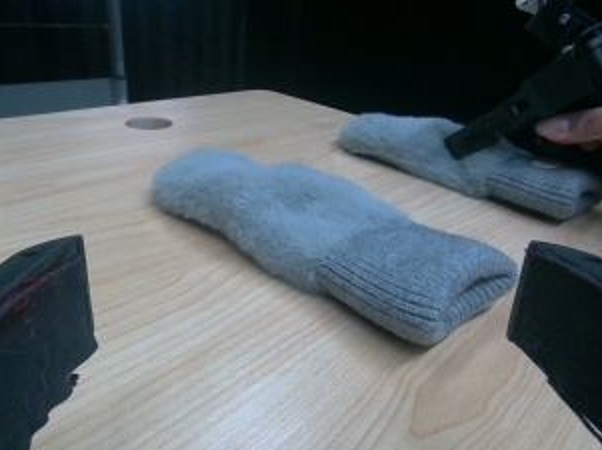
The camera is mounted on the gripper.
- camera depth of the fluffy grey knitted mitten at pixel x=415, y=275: 18.7cm.
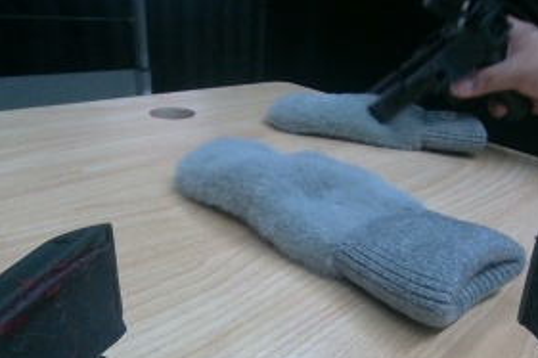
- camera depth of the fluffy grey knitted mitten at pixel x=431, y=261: 18.5cm.
